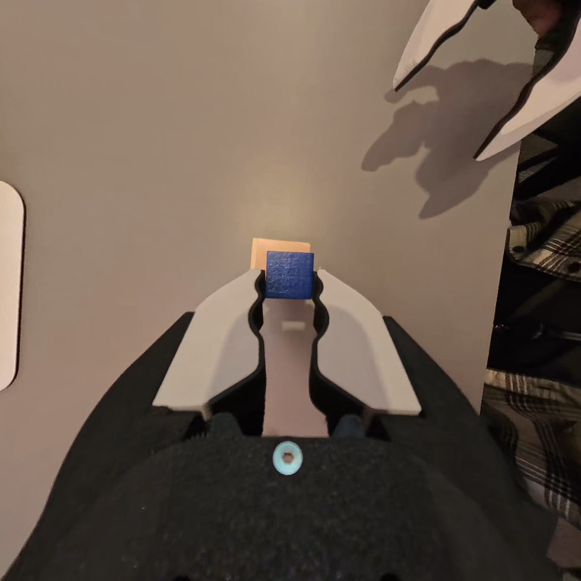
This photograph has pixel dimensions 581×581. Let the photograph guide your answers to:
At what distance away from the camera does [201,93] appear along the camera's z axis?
0.256 meters

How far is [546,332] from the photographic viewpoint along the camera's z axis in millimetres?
282

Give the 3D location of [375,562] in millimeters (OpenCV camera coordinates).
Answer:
(13, 42, 38)

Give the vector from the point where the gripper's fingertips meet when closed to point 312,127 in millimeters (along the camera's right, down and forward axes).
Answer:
(24, -164, 116)

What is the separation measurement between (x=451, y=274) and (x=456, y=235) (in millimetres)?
43

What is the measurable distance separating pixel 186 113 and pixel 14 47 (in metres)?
0.184

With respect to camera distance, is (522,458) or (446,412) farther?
(522,458)

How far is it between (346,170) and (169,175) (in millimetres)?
189

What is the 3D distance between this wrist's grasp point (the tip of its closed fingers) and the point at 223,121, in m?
0.216

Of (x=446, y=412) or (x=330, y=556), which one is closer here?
(x=330, y=556)

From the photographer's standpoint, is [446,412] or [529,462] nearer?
[446,412]

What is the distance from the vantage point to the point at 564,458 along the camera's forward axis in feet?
0.806

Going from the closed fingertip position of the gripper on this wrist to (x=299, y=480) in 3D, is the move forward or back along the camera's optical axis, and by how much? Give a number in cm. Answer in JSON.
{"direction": "back", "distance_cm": 9.7}

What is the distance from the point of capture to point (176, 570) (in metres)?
0.037

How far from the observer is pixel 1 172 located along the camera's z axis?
255 millimetres

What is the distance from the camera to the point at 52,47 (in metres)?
0.250

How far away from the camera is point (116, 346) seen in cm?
26.8

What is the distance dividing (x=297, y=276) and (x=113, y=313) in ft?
0.793

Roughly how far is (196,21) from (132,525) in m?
0.387

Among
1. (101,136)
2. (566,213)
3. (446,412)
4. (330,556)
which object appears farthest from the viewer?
(566,213)

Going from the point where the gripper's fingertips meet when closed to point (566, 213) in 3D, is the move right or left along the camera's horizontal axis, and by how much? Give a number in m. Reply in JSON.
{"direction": "right", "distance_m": 0.384}

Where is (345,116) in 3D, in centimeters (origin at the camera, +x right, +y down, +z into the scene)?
(5.9, -18.5, 26.0)

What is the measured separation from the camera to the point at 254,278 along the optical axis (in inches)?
4.50

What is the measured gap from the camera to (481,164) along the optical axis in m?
0.265

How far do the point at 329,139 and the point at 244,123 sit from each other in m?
0.092

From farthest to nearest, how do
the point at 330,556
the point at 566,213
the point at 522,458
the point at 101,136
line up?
the point at 566,213 → the point at 522,458 → the point at 101,136 → the point at 330,556

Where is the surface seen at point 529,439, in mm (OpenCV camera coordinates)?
(272, 170, 278)
